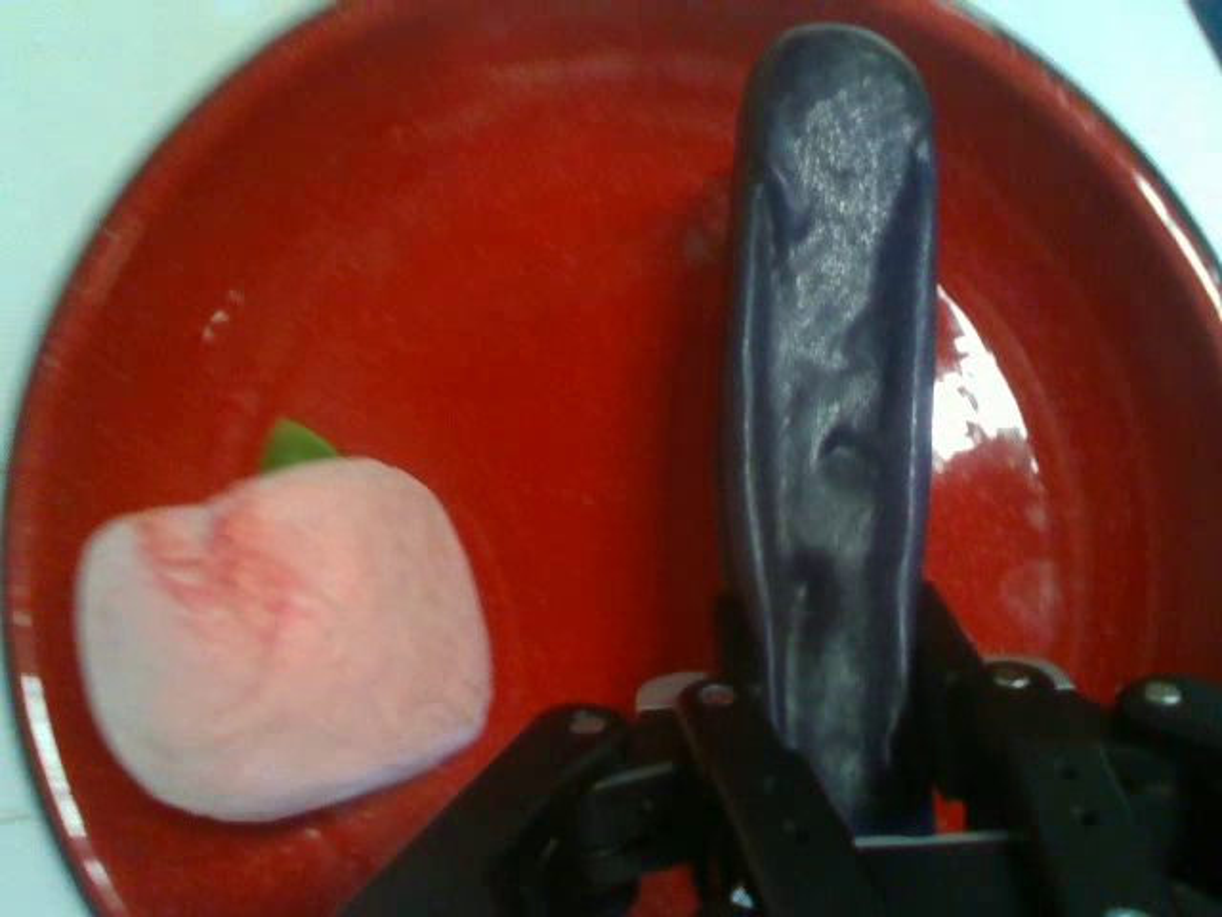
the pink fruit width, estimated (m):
0.069
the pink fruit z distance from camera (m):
0.184
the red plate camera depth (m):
0.257
